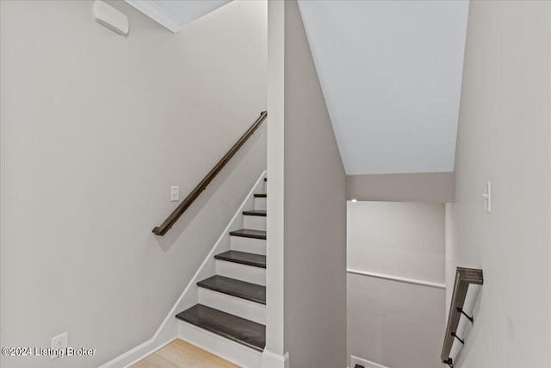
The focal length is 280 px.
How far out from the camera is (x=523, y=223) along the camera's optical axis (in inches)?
27.1

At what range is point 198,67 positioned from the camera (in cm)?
240

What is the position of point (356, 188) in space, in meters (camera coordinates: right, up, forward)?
(0.83, -0.04, 2.85)

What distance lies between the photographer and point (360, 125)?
2.38 m

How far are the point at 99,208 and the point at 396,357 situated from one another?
453 centimetres

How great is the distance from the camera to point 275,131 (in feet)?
5.49

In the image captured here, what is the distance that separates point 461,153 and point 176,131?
2.08 meters

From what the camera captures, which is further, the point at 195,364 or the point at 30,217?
the point at 195,364

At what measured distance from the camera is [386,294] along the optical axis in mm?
4277

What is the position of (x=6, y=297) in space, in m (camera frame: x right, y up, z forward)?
(-1.24, -0.53, 1.28)

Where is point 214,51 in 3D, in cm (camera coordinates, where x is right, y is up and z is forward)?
(-57, 125, 262)

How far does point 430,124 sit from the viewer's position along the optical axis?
214cm

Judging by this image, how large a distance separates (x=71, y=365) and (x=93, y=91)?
155 cm

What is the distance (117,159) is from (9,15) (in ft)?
2.68

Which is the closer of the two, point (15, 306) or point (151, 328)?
point (15, 306)

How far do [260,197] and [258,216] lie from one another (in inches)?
14.0

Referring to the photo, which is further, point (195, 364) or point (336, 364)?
point (336, 364)

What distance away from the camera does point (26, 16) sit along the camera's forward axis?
1.35m

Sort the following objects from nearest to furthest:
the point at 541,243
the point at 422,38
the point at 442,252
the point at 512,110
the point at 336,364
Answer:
the point at 541,243 < the point at 512,110 < the point at 422,38 < the point at 336,364 < the point at 442,252

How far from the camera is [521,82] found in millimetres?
721

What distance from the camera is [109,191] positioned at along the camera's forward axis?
1.72 meters

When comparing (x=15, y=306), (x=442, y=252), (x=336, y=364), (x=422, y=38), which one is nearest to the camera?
(x=15, y=306)

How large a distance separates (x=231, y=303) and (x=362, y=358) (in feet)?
11.2
